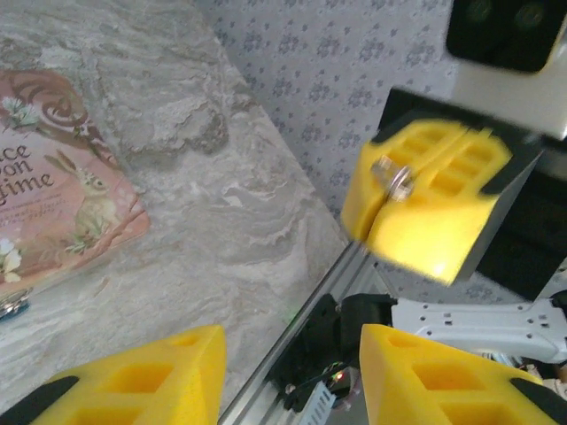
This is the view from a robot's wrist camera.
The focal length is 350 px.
**Current distance from fingertips to the pink picture-printed box seen at (72, 207)?
[A] 27 cm
[B] 52 cm**
A

